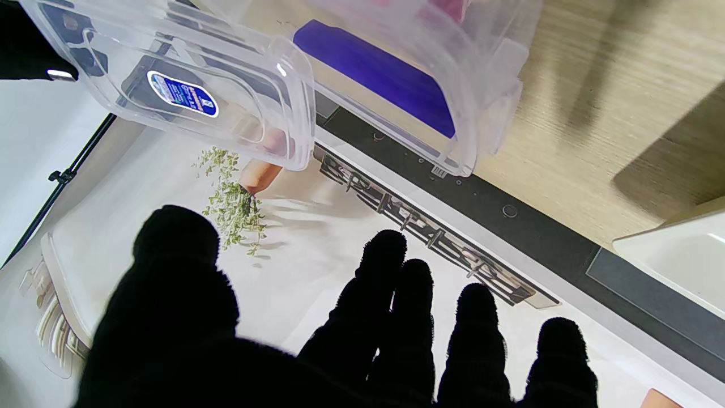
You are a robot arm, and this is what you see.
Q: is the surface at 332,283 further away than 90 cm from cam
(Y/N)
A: N
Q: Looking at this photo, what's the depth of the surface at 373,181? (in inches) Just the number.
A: 23.8
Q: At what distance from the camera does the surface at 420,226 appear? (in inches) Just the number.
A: 21.5
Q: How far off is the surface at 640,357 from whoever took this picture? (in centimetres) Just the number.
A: 39.3
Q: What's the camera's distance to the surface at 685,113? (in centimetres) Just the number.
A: 12.9
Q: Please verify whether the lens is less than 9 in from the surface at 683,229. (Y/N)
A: Y
